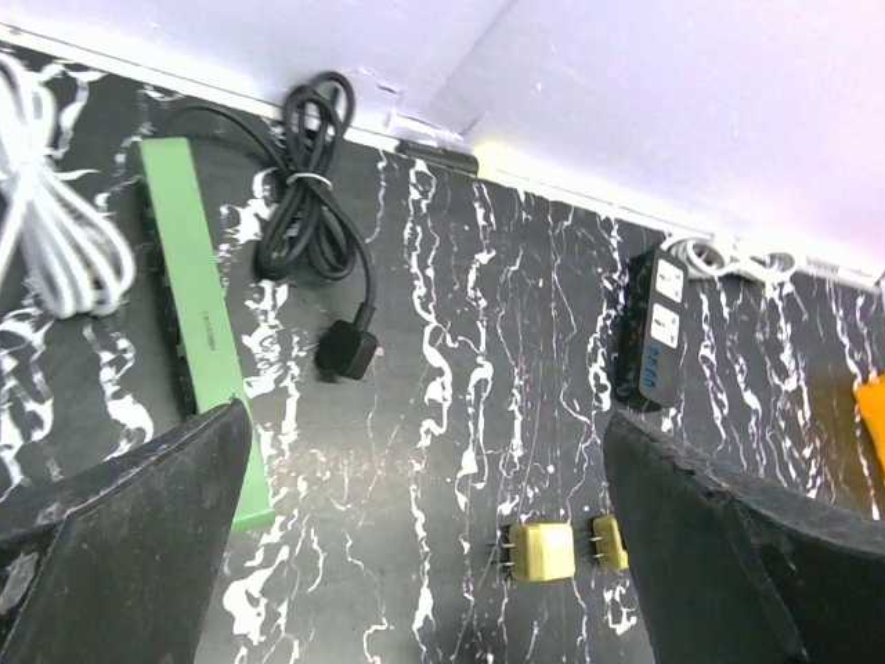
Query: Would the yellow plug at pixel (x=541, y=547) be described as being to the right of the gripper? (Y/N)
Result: Y
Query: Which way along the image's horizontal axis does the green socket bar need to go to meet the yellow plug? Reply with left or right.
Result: right
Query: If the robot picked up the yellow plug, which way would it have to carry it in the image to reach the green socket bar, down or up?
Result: up
